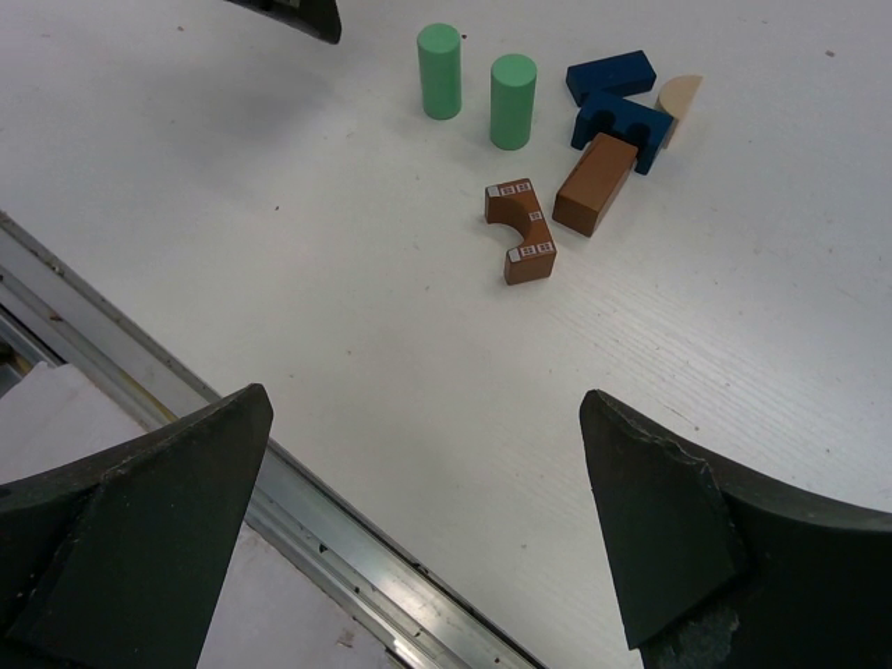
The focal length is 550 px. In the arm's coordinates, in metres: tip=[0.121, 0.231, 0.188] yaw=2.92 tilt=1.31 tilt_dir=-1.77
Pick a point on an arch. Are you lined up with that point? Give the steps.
Arch: pixel (520, 230)
Going straight down, the gripper lands at: (457, 498)
Gap right in the image ≈ 0.043 m
Gap up in the image ≈ 0.175 m
Image right, in the arm's axes = (cos(yaw), sin(yaw)) = (cos(2.92), sin(2.92)) = (-0.976, 0.220)
Image up, in the arm's axes = (-sin(yaw), cos(yaw)) = (-0.220, -0.976)
Move = gap right * image right + gap up * image up = 0.043 * (-0.976, 0.220) + 0.175 * (-0.220, -0.976) = (-0.080, -0.161) m
Target = tip + move = (0.121, 0.231) + (-0.080, -0.161) = (0.041, 0.070) m
Length of the move = sqrt((-0.080)^2 + (-0.161)^2) = 0.180 m
Lined up (within 0.02 m)? 0.180 >= 0.02, so no
